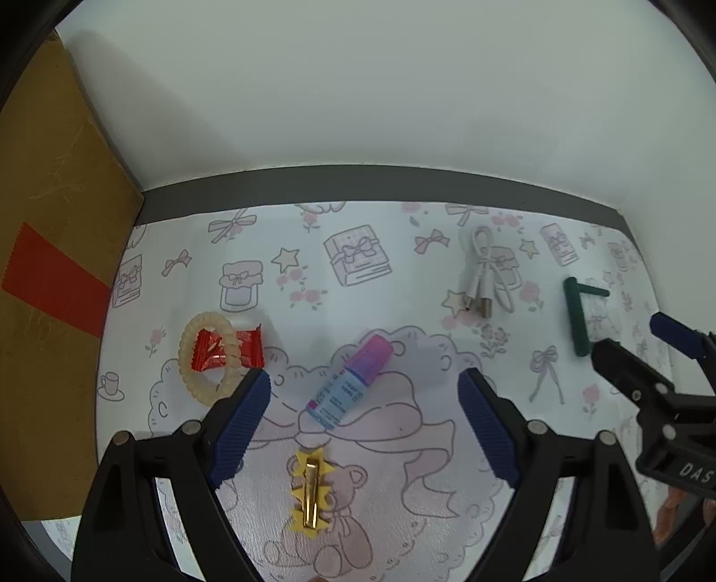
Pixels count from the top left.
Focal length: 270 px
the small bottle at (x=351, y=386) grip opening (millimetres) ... 17
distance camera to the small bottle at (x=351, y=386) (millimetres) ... 133
